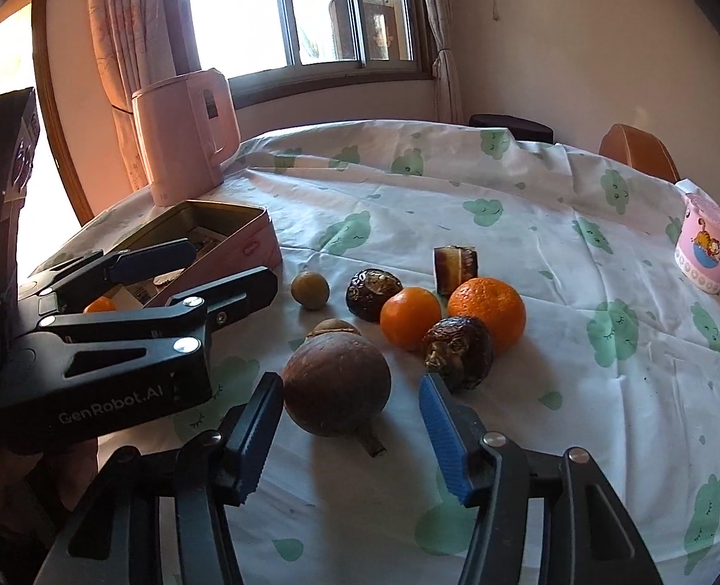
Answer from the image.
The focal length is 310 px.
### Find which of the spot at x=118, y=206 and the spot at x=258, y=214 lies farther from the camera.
the spot at x=118, y=206

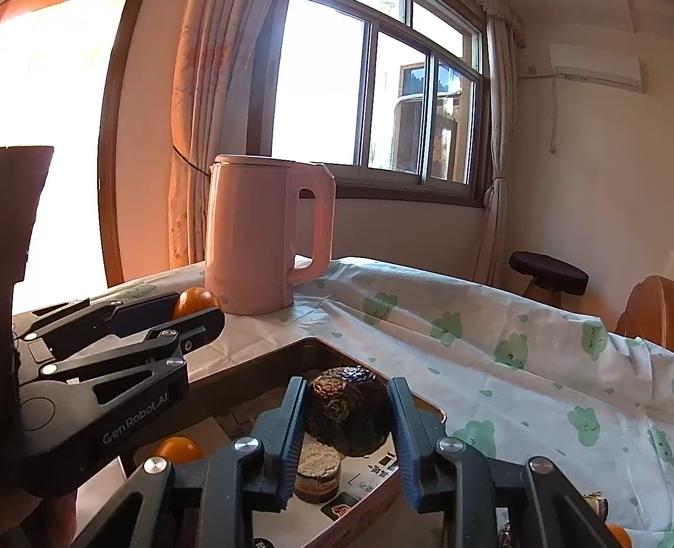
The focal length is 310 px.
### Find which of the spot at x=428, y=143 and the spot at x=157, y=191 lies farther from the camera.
the spot at x=428, y=143

